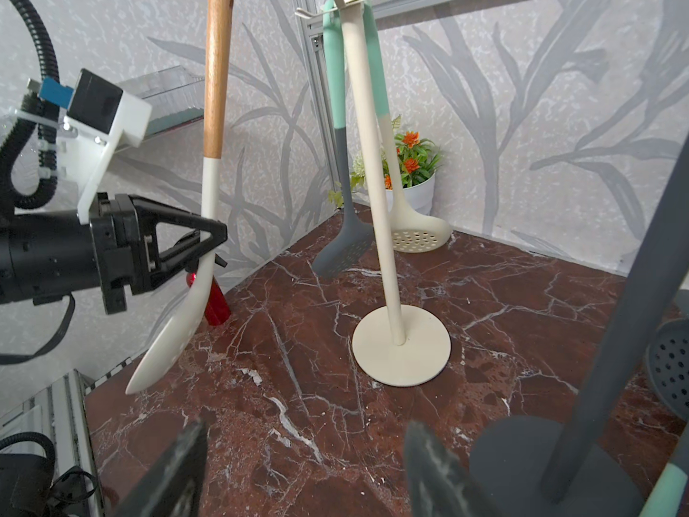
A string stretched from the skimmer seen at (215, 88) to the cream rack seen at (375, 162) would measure 16.9 cm.
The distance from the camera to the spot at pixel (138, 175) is 54.9 cm.
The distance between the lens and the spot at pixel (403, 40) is 60.0 cm.
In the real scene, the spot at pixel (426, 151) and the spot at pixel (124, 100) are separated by 50.2 cm, point to point.
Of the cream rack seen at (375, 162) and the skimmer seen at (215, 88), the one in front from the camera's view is the skimmer.
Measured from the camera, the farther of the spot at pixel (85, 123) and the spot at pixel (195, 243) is the spot at pixel (195, 243).
